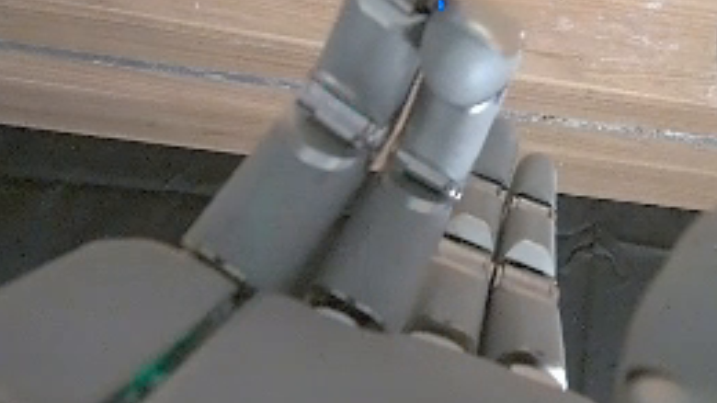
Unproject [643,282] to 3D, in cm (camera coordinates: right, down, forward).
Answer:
(35.8, 9.5, 71.7)

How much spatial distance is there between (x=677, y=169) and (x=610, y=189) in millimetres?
113

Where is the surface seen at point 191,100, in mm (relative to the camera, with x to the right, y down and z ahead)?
(-139, -83, 588)

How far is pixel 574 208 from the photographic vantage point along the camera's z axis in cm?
73.6

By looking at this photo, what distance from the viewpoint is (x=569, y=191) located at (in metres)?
0.723

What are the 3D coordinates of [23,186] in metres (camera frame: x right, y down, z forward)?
(-0.356, -0.017, 0.782)

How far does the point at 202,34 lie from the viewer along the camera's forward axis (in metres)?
0.441

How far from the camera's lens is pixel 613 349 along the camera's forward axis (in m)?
0.703

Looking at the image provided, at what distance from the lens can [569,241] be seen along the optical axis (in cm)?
73.0

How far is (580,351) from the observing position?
2.307ft

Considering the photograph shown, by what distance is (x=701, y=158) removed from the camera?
0.531 m

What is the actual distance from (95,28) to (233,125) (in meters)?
0.190

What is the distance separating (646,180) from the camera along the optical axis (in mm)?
631

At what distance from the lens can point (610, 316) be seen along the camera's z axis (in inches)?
27.96

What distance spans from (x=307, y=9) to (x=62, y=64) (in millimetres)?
255
